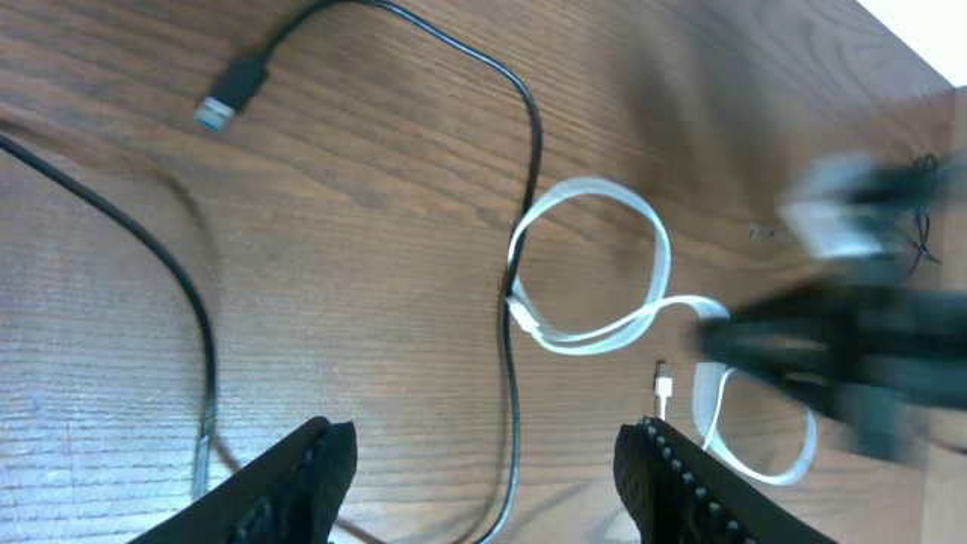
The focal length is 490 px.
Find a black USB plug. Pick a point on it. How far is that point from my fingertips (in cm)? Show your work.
Where the fingertips would meet: pixel (481, 446), depth ≈ 9.5 cm
Black USB plug: pixel (239, 82), depth ≈ 24.2 cm
Forward = object depth - fingertip depth = 24.2 - 9.5 = 14.7 cm
Right of the fingertips ≈ -12.2 cm
Down from the fingertips ≈ -12.8 cm
Distance = √(forward² + right² + down²) = √(14.7² + (-12.2)² + (-12.8)²) = 23.0 cm
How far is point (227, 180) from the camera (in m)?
0.242
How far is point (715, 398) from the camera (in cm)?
46.2
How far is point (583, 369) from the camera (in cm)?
37.1
